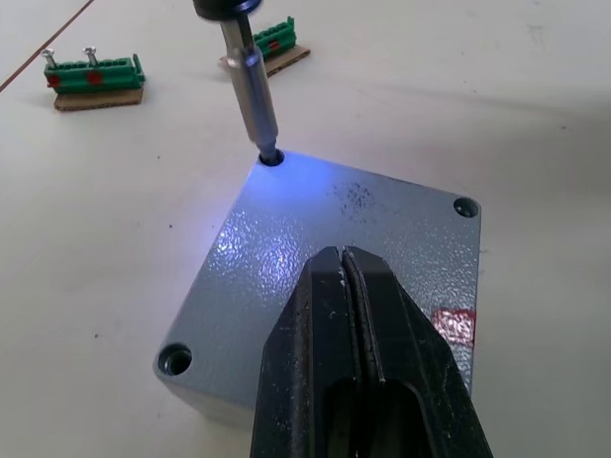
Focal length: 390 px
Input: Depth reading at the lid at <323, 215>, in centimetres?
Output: 11.7 cm
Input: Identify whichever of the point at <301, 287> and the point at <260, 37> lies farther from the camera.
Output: the point at <260, 37>
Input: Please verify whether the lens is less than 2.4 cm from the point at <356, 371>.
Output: nope
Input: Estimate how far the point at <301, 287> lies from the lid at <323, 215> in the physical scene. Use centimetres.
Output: 4.0 cm
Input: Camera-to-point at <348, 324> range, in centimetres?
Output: 6.7 cm
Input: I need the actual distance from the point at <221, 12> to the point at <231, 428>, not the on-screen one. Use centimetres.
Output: 12.6 cm
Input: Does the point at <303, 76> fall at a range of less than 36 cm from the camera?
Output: yep
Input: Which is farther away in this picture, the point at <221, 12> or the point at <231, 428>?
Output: the point at <231, 428>
